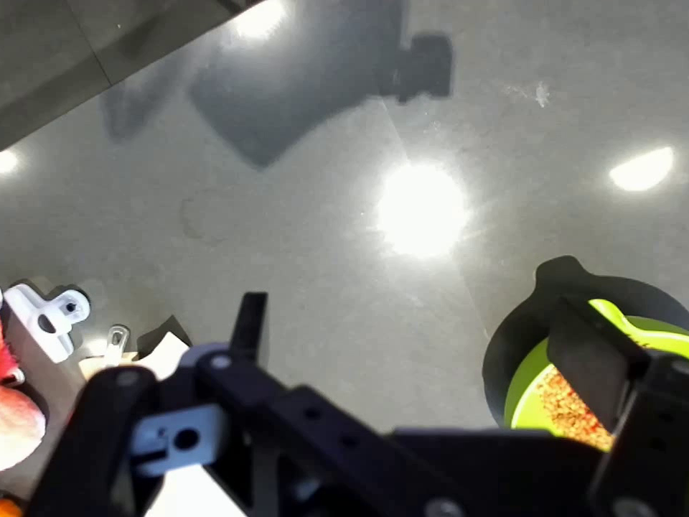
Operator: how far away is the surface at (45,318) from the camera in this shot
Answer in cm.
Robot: Depth: 48.8 centimetres.
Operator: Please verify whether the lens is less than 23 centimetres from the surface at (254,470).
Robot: yes
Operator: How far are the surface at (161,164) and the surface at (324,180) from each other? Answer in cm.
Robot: I'd say 15.1 centimetres.
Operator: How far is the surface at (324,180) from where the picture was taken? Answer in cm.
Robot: About 47.2 centimetres from the camera.
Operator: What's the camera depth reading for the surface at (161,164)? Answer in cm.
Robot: Estimated at 47.7 centimetres.
